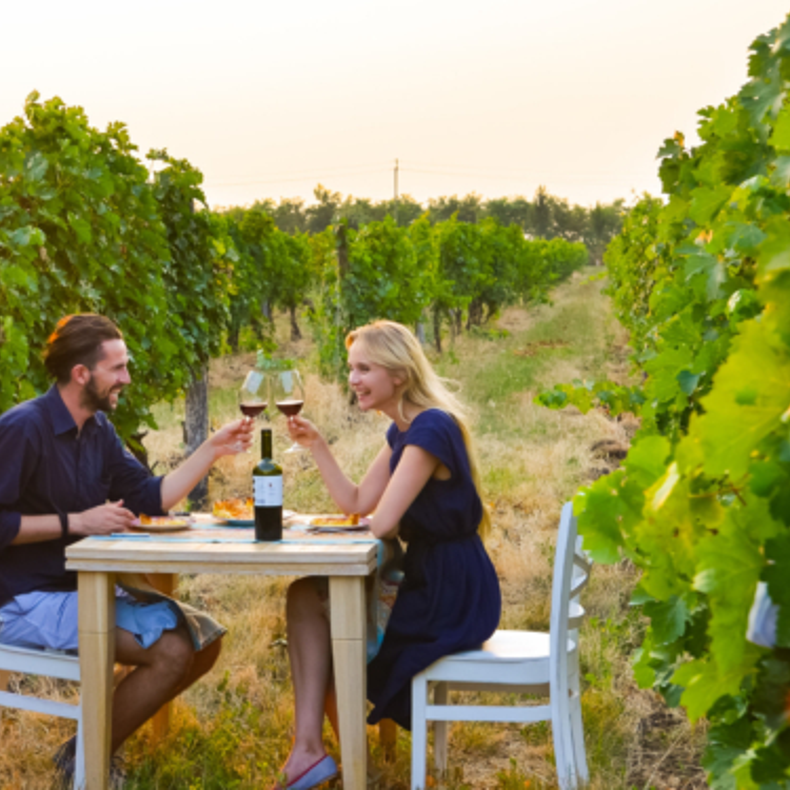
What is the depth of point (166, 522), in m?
3.541
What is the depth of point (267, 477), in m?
3.115
